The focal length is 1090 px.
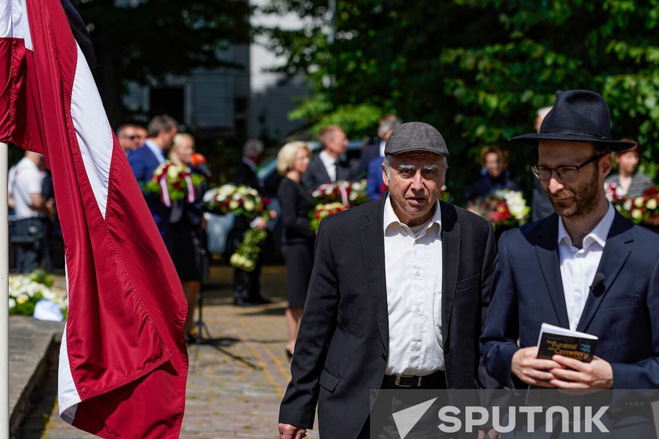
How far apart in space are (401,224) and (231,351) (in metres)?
7.61

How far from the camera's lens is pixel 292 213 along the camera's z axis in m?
10.7

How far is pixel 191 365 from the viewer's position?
35.3 feet

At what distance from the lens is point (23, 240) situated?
52.0ft

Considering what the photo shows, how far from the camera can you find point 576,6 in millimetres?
13074

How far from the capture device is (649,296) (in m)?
3.33

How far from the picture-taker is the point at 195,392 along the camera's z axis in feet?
31.0

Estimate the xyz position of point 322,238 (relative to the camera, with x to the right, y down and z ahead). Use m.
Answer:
(-0.03, 0.08, 4.33)

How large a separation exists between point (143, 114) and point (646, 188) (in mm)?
19401

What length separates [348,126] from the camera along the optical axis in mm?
22577

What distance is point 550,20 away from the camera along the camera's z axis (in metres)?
13.3

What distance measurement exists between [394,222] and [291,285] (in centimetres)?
647

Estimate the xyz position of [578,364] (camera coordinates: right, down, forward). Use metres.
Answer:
(0.73, 0.43, 3.19)

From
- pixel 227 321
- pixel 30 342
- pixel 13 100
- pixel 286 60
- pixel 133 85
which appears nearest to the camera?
pixel 13 100

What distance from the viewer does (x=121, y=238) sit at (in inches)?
195

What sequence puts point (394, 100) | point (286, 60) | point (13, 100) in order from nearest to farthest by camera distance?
point (13, 100), point (394, 100), point (286, 60)

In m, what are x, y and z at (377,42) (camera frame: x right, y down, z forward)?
(0.75, -2.78, 17.07)

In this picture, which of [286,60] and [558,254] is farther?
[286,60]

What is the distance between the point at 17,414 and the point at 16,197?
363 inches

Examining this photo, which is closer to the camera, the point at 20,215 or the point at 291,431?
the point at 291,431

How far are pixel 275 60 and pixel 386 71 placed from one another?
25.3m

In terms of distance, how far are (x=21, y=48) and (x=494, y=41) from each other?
11.7 meters

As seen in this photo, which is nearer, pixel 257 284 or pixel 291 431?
pixel 291 431
